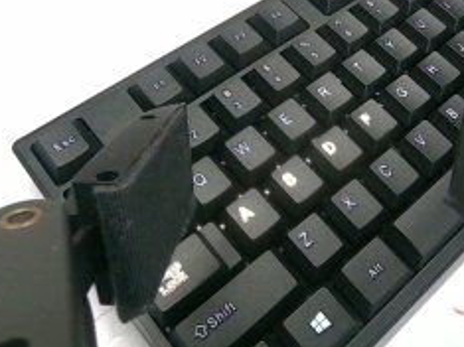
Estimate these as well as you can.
Pushing the black keyboard at (326, 85) from its left side in the image, would it travel toward the middle or the edge of the photo? Format: JSON -> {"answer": "the edge"}
Would the black keyboard at (326, 85) appear on the right or left if this photo were shown unmirrored? Format: JSON -> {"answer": "right"}
